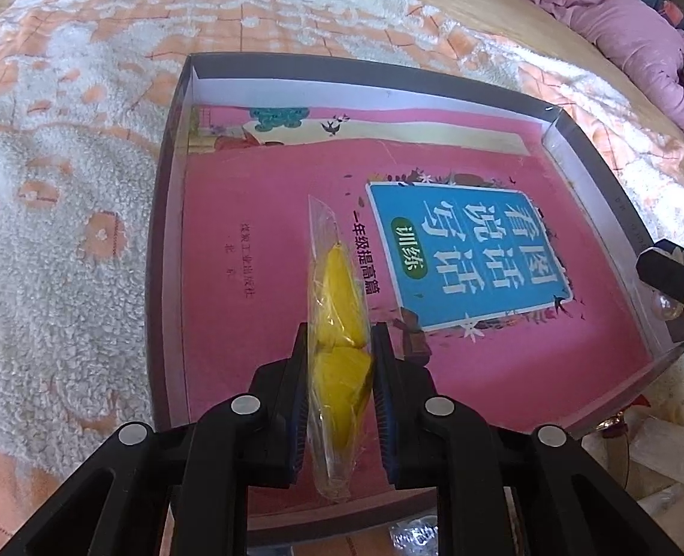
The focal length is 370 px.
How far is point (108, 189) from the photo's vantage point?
0.512ft

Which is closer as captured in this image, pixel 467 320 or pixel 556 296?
pixel 467 320

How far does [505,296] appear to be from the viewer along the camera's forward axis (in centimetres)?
18.2

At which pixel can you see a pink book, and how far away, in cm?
(276, 249), 16.3 cm

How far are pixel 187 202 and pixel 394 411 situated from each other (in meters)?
0.136

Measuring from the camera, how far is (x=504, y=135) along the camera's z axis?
0.862 feet

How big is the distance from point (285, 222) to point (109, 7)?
34.7 cm

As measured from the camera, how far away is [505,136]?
0.864 feet

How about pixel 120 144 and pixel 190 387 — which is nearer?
pixel 190 387

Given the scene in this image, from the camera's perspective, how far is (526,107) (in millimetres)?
254

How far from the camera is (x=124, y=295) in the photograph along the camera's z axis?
0.452 feet

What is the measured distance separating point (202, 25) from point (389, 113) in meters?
0.194

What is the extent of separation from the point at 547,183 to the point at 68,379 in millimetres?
324

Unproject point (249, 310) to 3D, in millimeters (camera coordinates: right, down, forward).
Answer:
(-38, 14, 147)

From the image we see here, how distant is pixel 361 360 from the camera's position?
101 mm

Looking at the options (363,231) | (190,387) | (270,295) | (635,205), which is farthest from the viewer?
(635,205)

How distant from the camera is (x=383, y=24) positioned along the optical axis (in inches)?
12.76

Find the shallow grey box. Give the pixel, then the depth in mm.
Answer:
(159, 240), 120 mm

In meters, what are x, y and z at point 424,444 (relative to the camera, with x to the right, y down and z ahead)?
(0.017, 0.035, 0.071)
